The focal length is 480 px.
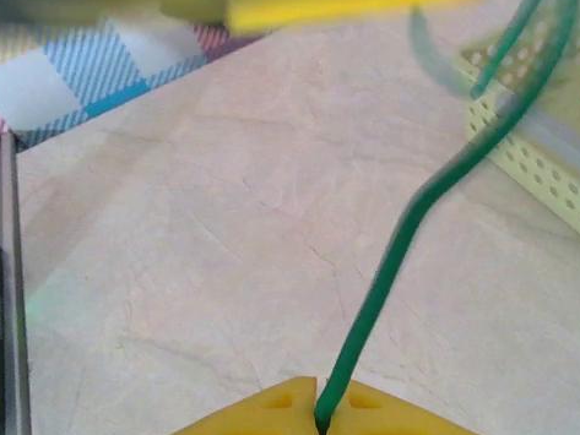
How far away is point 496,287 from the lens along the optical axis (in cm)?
30.6

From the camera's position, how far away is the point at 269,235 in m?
0.39

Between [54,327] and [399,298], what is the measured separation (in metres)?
0.27

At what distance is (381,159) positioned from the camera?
0.41 metres

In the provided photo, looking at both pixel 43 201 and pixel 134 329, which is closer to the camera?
pixel 134 329

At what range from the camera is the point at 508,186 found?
0.36 meters

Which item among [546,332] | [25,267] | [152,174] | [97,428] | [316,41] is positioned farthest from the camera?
[316,41]

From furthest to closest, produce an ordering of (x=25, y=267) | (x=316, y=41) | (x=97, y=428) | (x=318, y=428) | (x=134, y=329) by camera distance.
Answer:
(x=316, y=41), (x=25, y=267), (x=134, y=329), (x=97, y=428), (x=318, y=428)

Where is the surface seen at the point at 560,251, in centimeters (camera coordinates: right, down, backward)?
(18.1, 2.3, -31.0)

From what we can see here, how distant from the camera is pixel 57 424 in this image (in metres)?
0.33

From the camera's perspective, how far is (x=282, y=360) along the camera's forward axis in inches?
12.32

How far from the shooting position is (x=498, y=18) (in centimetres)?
50.8

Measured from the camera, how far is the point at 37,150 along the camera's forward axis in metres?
0.57

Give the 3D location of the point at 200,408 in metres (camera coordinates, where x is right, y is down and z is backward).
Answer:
(-0.056, 0.121, -0.306)

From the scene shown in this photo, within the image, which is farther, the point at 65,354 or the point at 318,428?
the point at 65,354

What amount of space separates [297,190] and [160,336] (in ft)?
0.53

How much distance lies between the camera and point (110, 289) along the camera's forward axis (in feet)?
1.29

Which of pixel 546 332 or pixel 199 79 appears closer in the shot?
pixel 546 332

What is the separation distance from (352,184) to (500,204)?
4.65 inches

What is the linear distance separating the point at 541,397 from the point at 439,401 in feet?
0.18

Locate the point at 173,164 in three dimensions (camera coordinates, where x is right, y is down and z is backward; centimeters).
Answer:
(-11.5, -5.2, -48.4)

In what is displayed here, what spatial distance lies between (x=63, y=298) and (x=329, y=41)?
396mm

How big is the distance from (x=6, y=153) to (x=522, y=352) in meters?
0.58
